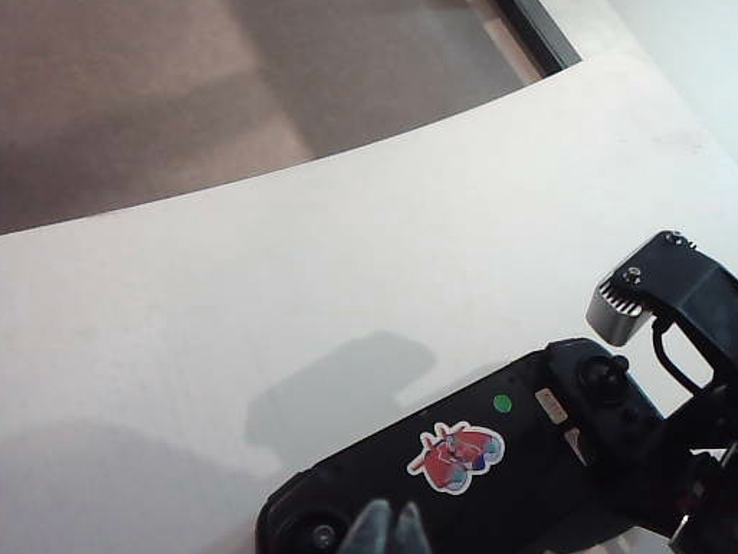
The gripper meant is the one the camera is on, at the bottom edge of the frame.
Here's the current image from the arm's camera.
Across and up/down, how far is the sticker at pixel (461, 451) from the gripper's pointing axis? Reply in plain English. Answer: Move 1.0 centimetres right and 15.0 centimetres down.
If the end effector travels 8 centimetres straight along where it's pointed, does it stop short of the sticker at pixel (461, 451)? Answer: Yes
